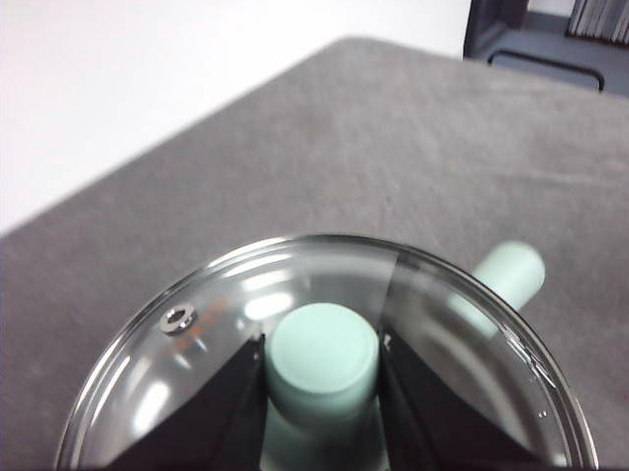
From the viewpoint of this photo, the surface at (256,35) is 62 centimetres away.
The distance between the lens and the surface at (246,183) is 49 centimetres.
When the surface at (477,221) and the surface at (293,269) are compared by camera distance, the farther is the surface at (477,221).
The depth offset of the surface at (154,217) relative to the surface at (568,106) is -14 centimetres.
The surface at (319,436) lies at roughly 11 centimetres from the camera.
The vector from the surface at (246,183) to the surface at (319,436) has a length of 40 centimetres.
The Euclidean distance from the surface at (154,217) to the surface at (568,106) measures 54 centimetres.
